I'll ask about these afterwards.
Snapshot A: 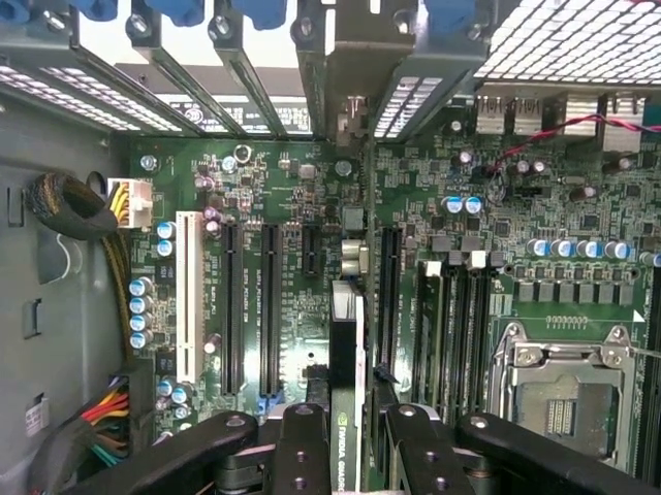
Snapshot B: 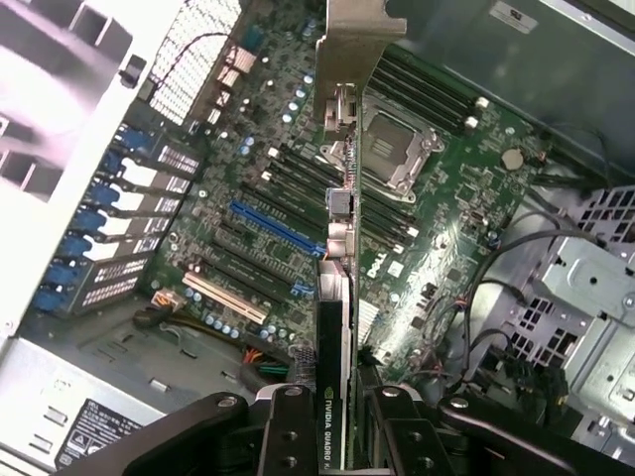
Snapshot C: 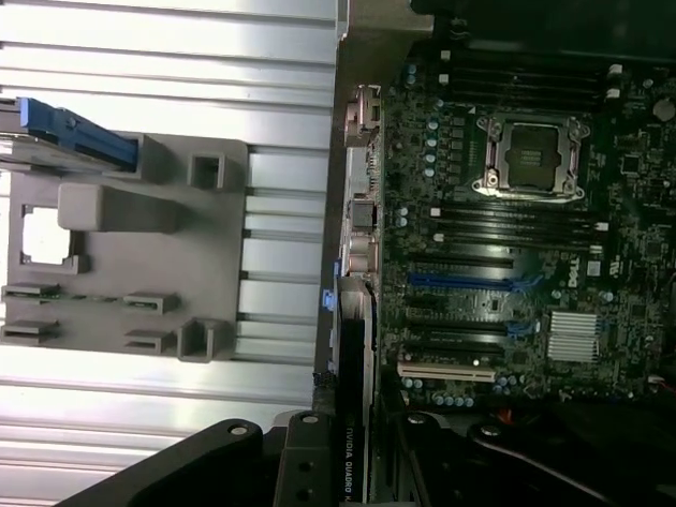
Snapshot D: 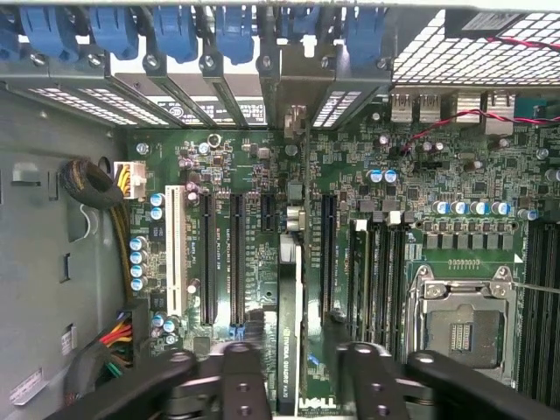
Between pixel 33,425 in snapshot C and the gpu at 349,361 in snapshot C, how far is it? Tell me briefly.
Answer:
Estimated: 42.9cm.
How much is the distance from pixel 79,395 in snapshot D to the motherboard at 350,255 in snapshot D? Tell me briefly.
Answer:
About 17.6cm, straight-line.
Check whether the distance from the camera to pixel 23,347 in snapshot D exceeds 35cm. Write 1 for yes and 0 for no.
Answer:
0
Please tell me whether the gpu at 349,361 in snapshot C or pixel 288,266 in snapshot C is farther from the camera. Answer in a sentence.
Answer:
Pixel 288,266 in snapshot C is further.
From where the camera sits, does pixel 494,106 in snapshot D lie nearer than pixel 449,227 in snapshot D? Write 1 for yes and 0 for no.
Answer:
1
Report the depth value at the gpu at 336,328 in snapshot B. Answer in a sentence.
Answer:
It's roughly 13.1cm from the lens.
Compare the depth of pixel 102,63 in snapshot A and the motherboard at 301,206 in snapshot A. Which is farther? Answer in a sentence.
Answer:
It's the motherboard at 301,206 in snapshot A.
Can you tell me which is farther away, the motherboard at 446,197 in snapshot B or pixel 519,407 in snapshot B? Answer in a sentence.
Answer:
It's the motherboard at 446,197 in snapshot B.
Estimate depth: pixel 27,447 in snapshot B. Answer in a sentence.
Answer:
Pixel 27,447 in snapshot B sits about 23.9cm away.
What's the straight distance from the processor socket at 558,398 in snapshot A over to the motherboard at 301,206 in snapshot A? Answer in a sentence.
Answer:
The distance is about 17.0cm.
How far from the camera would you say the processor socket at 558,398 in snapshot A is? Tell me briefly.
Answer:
Around 21.5cm.
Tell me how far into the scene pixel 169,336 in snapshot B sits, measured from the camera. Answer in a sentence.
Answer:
The camera is 33.7cm from pixel 169,336 in snapshot B.
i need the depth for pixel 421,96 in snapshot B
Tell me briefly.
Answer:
About 36.8cm from the camera.
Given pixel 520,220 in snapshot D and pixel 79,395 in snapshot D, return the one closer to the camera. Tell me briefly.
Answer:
Pixel 79,395 in snapshot D, I think.
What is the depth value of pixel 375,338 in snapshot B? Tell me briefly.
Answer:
Somewhere near 38.4cm.
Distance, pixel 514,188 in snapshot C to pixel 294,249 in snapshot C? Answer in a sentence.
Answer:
It comes to 20.8cm.
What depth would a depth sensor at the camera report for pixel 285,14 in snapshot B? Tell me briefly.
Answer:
About 36.7cm.
